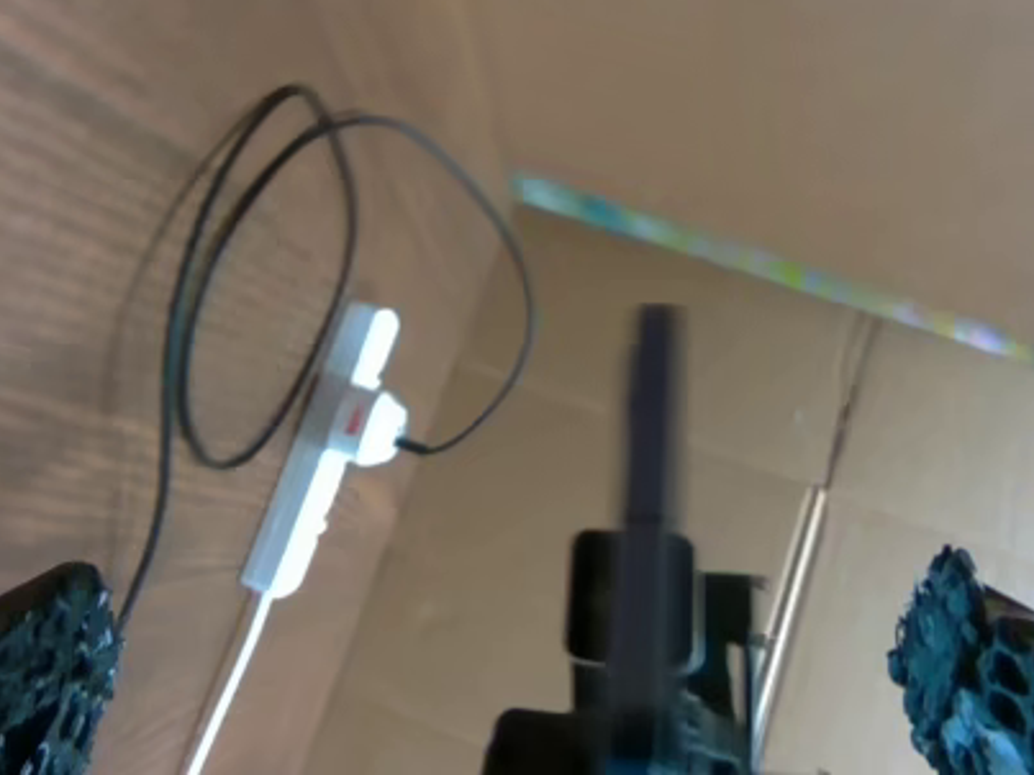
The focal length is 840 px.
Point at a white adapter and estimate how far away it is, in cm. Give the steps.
Location: (355, 417)
Edges: (288, 594), (394, 313)
Size in pixels = sqrt((394 - 288)**2 + (594 - 313)**2) = 300 px
Physical size ~ 20.5 cm
Depth = focal length * physical size / size in pixels = 840 * 20.5 / 300 = 57.4 cm
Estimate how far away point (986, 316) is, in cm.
85.9
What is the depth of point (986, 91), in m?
0.544
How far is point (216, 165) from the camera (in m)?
0.366
